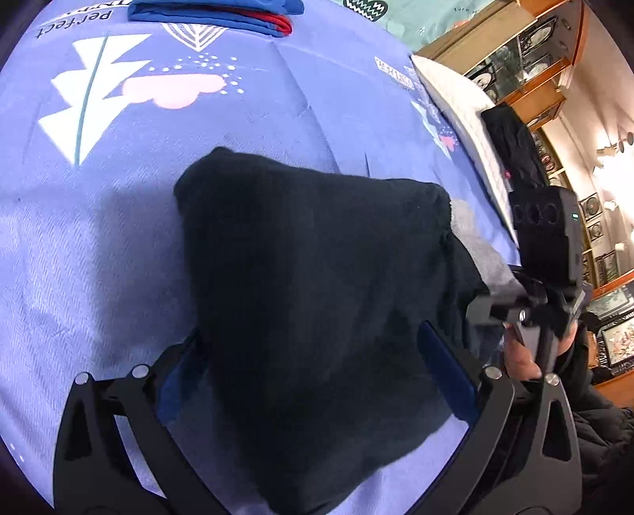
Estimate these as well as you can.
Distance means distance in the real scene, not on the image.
**Question:** Compute the norm of the vector from pixel (260,306) to pixel (314,136).
**Answer:** The distance from pixel (260,306) to pixel (314,136) is 0.164 meters.

**Question:** What's the depth of pixel (248,300) in this frame?
**Answer:** The picture puts pixel (248,300) at a depth of 0.098 meters.

**Question:** Camera distance of pixel (314,136)?
**Answer:** Along the camera's viewing axis, pixel (314,136) is 0.201 meters out.

**Question:** distance from camera to pixel (242,234)?
**Answer:** Relative to the camera, pixel (242,234) sits at a depth of 0.100 meters.

**Question:** Tell me the distance from the viewpoint to pixel (220,278).
**Answer:** Pixel (220,278) lies at roughly 0.099 meters from the camera.

